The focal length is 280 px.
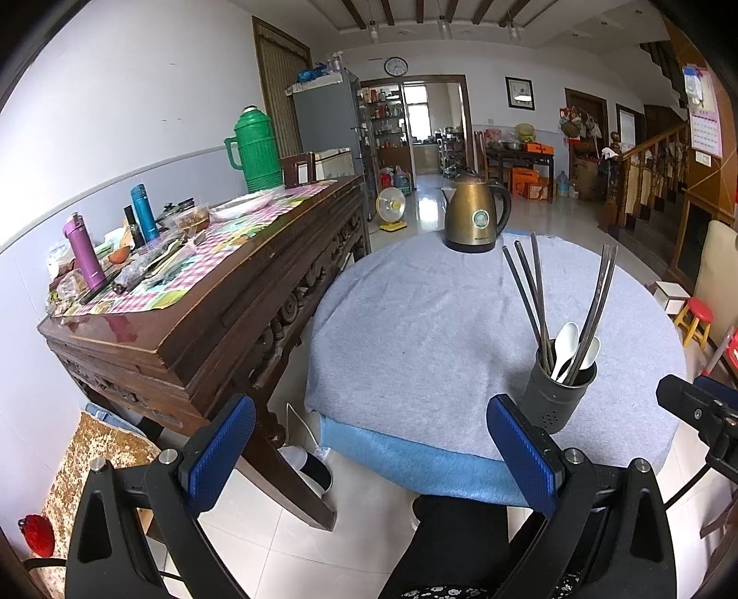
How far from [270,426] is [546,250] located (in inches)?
33.09

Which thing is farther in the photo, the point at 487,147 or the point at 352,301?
the point at 487,147

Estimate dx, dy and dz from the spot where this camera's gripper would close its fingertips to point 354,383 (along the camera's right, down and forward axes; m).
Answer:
(-0.020, 0.067, 0.293)

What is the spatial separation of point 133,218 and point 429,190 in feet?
13.67

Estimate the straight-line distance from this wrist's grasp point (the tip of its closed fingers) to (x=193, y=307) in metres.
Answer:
0.25

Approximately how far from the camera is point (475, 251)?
73.8 centimetres

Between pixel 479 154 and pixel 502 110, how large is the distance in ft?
2.97

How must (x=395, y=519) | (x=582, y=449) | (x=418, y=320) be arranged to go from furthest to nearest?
(x=395, y=519), (x=418, y=320), (x=582, y=449)

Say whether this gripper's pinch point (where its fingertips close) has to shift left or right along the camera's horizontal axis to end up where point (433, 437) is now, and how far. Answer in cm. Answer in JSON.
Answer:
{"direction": "right", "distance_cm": 8.2}

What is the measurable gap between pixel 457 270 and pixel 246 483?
1.01m

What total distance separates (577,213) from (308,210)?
3922 mm

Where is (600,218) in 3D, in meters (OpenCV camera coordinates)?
(3.128, -1.318, 2.675)

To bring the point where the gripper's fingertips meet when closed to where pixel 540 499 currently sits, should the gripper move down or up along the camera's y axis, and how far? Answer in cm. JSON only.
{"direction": "down", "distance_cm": 2.0}

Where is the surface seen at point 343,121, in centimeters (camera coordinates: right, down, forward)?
(-24.5, -202.3, 243.4)

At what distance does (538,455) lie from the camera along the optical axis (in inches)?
2.66

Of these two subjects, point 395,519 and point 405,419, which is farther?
point 395,519

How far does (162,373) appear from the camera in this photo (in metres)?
0.25

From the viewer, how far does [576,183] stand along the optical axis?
3444mm

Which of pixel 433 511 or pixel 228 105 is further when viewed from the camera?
pixel 228 105

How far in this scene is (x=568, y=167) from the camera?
3.42 m

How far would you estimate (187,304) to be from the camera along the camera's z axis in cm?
28.2

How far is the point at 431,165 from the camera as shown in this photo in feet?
14.76

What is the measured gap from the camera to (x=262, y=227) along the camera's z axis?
1.629 ft

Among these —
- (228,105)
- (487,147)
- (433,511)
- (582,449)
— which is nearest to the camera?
(582,449)

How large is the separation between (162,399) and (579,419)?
570 millimetres

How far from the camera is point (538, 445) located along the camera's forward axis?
7.2cm

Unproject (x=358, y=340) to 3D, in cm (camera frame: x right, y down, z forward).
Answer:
(-1.7, 4.3, 50.5)
